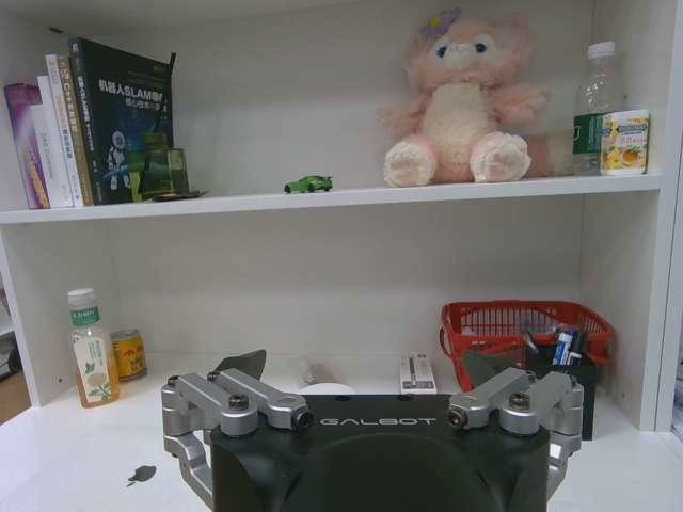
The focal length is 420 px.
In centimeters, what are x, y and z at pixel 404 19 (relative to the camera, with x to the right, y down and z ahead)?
(10.7, -42.2, 72.4)

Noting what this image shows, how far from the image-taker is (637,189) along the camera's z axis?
508mm

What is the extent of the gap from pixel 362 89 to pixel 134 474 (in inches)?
27.41

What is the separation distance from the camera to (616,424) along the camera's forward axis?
589 mm

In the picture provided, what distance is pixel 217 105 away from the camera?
0.812 meters

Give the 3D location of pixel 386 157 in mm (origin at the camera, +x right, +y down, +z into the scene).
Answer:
(61, -147, 591)

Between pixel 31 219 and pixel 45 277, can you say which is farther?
pixel 45 277

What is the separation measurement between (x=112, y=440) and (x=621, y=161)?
0.796 metres

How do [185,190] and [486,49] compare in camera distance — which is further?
[185,190]

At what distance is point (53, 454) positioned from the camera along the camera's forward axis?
593 mm

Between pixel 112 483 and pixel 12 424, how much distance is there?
31.5 cm

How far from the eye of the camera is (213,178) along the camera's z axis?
2.770 ft

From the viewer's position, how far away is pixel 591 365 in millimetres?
539

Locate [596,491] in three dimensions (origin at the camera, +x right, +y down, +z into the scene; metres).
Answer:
(0.284, 0.259, 0.469)

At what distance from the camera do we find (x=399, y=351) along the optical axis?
85.0 cm

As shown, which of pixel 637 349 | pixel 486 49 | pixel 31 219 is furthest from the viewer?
pixel 31 219

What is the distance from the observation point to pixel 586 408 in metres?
0.548

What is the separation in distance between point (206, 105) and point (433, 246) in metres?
0.520

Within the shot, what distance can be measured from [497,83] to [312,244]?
0.432 metres

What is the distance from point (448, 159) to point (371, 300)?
1.090 ft

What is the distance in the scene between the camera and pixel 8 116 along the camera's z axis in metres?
0.692

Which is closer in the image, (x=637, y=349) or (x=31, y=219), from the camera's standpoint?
(x=637, y=349)

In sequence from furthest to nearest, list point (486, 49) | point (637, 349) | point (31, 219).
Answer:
point (31, 219), point (486, 49), point (637, 349)
